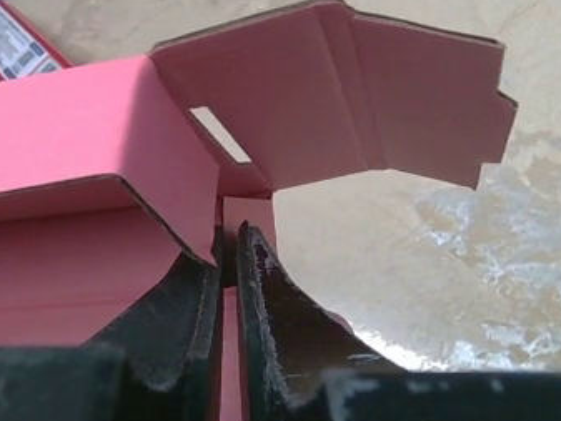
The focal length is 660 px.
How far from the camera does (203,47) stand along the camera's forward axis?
0.364 feet

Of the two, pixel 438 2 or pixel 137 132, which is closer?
pixel 137 132

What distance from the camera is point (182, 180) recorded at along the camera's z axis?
4.72 inches

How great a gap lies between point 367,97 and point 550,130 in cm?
21.7

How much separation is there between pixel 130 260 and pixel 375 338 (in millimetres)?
163

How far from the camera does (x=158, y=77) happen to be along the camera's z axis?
0.115 metres

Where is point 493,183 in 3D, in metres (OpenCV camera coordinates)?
(0.100, -0.013, 0.315)

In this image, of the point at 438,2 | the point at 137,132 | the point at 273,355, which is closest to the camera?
the point at 273,355

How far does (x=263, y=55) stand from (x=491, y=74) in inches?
1.61

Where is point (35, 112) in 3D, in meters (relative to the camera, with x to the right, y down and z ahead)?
(-0.040, -0.016, 0.104)

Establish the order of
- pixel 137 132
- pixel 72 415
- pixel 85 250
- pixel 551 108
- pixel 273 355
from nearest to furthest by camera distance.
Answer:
pixel 72 415 < pixel 273 355 < pixel 137 132 < pixel 85 250 < pixel 551 108

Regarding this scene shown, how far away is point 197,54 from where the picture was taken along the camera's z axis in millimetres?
112

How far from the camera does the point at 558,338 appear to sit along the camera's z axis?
0.273m

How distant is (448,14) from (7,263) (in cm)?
29.0

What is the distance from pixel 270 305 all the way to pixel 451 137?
2.46 inches

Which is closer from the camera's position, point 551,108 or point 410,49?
point 410,49

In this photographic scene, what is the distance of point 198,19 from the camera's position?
46.9 cm

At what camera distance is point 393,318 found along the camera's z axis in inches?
12.01

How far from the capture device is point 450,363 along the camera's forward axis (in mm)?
35

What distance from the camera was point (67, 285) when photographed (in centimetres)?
17.1

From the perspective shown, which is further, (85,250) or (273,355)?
(85,250)

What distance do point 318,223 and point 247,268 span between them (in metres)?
0.231

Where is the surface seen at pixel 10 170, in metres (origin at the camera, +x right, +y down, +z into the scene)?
(-0.042, -0.006, 0.098)
